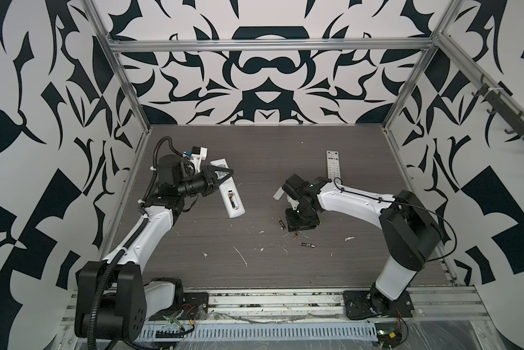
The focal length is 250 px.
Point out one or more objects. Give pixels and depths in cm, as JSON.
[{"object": "small circuit board with wires", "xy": [389, 335], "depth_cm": 70.9}, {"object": "aluminium frame crossbar", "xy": [114, 45], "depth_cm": 93.9}]
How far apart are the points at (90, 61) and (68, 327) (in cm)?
82.6
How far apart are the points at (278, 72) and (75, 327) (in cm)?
97.9
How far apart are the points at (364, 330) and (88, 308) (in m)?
0.698
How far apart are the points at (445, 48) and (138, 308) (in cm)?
113.3
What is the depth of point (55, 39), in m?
0.718
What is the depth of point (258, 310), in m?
0.746
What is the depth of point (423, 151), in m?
1.006
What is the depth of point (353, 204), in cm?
56.4
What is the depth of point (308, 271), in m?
0.820
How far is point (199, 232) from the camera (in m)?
0.899
